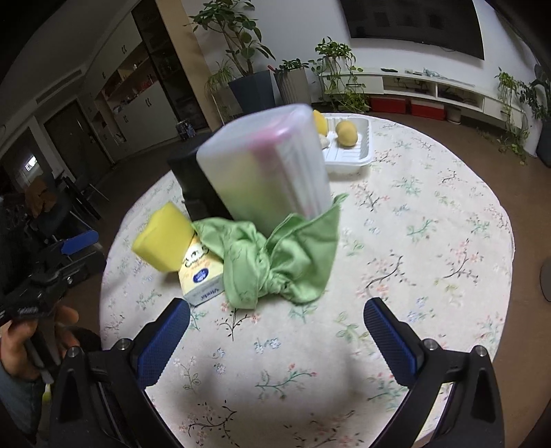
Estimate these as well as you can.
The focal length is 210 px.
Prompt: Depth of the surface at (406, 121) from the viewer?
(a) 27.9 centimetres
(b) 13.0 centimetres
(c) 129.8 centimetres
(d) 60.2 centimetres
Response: (c) 129.8 centimetres

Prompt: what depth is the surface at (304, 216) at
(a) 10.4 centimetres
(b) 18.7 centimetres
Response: (b) 18.7 centimetres

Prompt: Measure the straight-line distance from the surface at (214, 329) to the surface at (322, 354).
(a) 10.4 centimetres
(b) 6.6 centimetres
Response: (a) 10.4 centimetres

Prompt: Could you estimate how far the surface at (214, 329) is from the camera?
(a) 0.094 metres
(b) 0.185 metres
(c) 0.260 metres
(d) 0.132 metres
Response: (b) 0.185 metres

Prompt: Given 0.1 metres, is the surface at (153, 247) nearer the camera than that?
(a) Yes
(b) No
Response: (b) No

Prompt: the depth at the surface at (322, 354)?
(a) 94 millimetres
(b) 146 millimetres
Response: (b) 146 millimetres

